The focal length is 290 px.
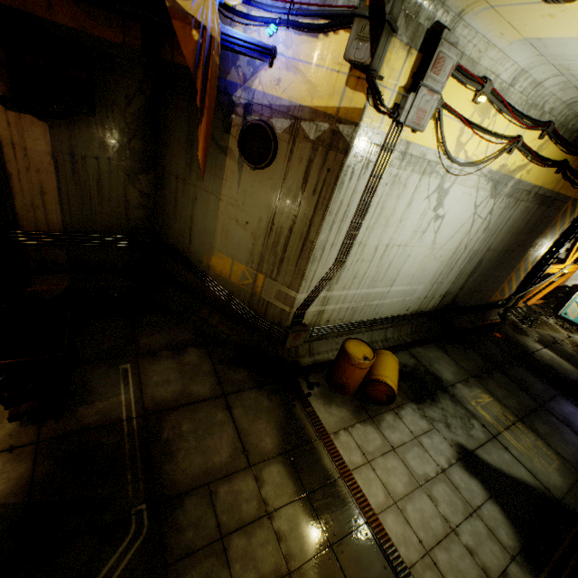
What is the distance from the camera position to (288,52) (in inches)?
181

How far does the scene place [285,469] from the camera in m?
5.18

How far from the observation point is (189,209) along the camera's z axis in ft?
22.0

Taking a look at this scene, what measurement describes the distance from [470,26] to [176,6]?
4.23 meters

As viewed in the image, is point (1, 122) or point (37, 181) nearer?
point (1, 122)

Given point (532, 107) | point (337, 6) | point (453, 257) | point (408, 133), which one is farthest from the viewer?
point (453, 257)

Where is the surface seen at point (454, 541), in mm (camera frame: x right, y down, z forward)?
(2847, 4336, 4965)

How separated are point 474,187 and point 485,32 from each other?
127 inches

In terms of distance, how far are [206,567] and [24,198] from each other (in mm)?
7347

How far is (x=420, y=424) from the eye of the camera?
22.5ft

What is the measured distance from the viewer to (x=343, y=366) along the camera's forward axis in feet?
21.6

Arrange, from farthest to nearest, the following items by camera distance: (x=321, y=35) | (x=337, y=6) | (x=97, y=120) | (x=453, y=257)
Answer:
(x=453, y=257), (x=97, y=120), (x=321, y=35), (x=337, y=6)

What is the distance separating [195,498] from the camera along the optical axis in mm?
4457

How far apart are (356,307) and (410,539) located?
464 cm

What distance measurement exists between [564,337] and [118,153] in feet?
61.4

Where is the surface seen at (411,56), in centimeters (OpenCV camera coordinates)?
(181, -344, 427)

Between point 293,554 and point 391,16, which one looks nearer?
point 391,16

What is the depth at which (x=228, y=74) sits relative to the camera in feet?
16.8

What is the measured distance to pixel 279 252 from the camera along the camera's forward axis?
605 centimetres

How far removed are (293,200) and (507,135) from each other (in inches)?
199

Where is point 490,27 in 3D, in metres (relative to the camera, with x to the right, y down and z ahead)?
(3.04, -3.94, 4.36)

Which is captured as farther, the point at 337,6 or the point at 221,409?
the point at 221,409

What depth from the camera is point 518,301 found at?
13.8 m
